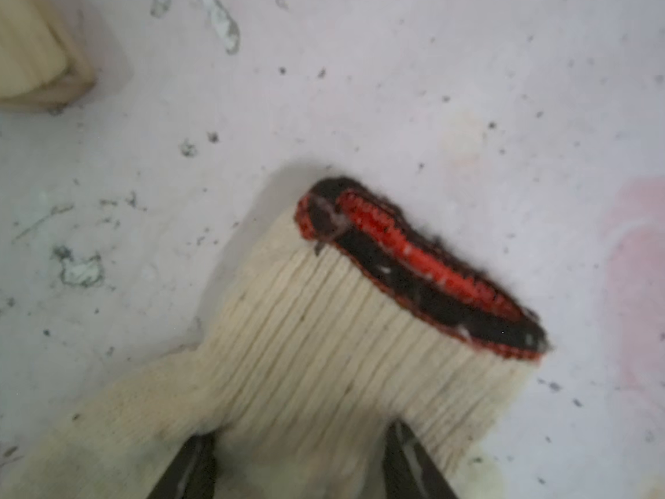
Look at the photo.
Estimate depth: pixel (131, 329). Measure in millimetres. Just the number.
94
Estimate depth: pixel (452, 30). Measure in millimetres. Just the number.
86
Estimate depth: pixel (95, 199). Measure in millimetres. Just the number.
87
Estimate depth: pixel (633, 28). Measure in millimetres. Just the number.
89
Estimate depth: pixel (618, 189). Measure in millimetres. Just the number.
95
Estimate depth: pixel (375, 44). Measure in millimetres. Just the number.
86
